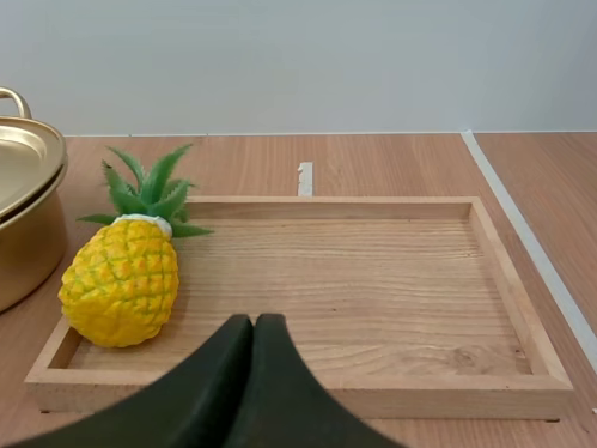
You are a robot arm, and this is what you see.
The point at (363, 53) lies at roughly 424 mm from the camera.
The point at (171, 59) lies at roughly 433 mm from the camera.
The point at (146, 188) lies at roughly 289 mm from the camera.
